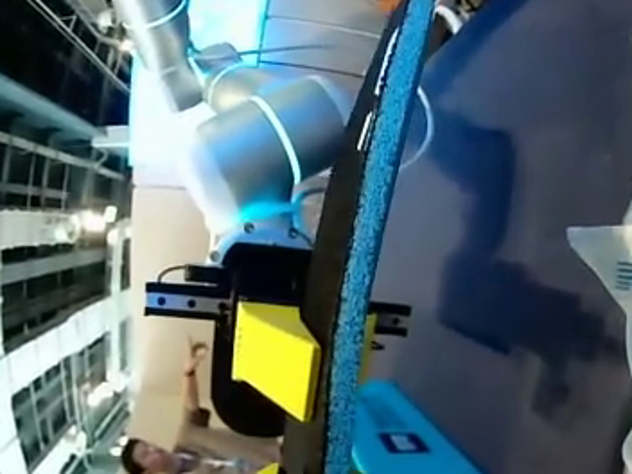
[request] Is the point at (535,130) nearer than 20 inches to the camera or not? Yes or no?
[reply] yes
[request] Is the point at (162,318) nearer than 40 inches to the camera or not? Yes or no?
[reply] no
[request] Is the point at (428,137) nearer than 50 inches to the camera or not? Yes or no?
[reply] yes
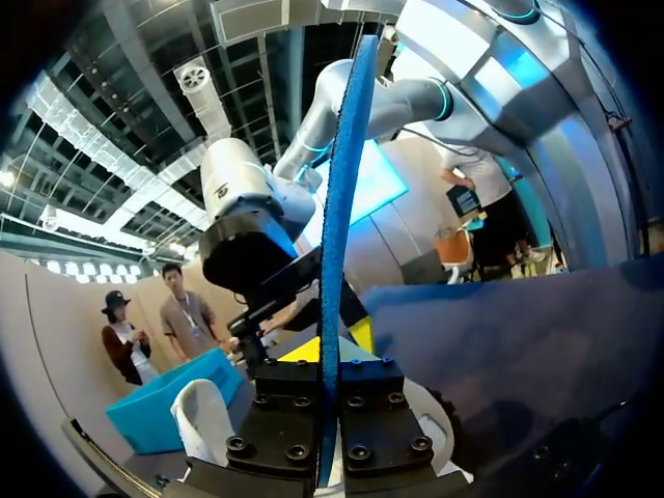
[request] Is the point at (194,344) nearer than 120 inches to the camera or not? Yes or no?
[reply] yes
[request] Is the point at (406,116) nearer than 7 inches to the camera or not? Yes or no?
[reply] no
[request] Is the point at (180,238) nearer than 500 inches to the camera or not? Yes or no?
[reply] yes
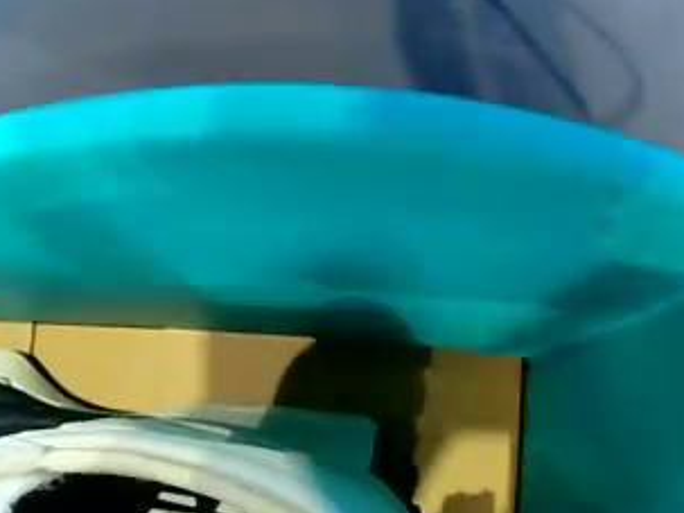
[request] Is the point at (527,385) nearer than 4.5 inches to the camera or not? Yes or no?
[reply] no
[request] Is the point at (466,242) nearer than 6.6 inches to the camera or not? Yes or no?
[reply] yes
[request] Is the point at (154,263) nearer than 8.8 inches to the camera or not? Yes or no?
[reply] yes
